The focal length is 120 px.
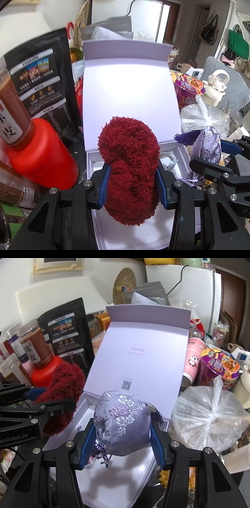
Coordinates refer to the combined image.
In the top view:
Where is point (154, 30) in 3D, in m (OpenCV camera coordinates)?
(0.191, -0.650, 0.596)

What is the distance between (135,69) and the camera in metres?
0.266

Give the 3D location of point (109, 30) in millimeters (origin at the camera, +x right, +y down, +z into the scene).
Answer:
(-57, -309, 291)

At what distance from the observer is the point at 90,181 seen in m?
0.077

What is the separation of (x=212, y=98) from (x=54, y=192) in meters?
0.516

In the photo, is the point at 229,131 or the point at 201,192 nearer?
the point at 201,192

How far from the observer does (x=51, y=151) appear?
142 millimetres

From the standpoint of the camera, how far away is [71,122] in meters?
0.252

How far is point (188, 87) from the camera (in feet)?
1.110

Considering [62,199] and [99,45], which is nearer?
[62,199]

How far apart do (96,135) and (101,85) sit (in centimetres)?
10.9

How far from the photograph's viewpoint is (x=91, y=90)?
24.4 cm

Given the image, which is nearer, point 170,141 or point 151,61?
point 170,141

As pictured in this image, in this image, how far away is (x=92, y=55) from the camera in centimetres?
24.6

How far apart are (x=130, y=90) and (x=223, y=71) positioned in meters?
0.376

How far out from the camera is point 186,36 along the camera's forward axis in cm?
205.4

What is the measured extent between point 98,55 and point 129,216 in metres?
0.310
